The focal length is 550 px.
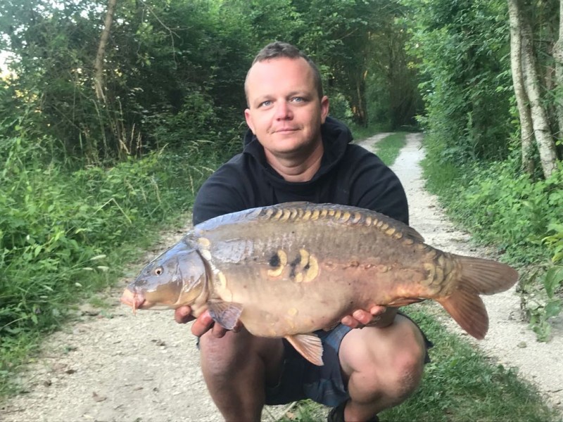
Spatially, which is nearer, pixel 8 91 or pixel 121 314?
pixel 121 314

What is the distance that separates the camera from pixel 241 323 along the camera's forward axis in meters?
1.72

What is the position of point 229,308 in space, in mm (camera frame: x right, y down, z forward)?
(-152, 287, 1627)

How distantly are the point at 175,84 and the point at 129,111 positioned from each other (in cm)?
146

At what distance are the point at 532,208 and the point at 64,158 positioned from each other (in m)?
5.30

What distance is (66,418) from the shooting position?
8.30 ft

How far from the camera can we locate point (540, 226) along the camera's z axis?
4371mm

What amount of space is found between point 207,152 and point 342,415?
7.31 m

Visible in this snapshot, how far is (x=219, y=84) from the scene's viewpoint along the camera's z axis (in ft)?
35.1

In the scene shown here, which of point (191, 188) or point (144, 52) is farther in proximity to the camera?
point (144, 52)

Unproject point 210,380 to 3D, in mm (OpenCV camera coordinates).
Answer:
(-262, 620, 2023)

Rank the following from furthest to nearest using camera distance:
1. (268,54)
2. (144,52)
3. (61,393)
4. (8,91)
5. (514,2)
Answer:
(144,52)
(8,91)
(514,2)
(61,393)
(268,54)

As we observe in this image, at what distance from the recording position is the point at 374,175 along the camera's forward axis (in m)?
2.13

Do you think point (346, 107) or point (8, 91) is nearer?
point (8, 91)

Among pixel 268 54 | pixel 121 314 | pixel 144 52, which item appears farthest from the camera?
pixel 144 52

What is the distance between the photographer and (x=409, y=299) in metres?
1.70

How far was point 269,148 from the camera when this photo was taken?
6.95 ft

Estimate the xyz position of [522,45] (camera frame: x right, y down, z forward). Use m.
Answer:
(2.38, -1.64, 5.45)

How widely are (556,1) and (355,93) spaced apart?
23259 mm

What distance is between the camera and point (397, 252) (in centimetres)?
167

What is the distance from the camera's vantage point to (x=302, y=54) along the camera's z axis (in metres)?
2.24

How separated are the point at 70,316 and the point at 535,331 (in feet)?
9.14

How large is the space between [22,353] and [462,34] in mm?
7279
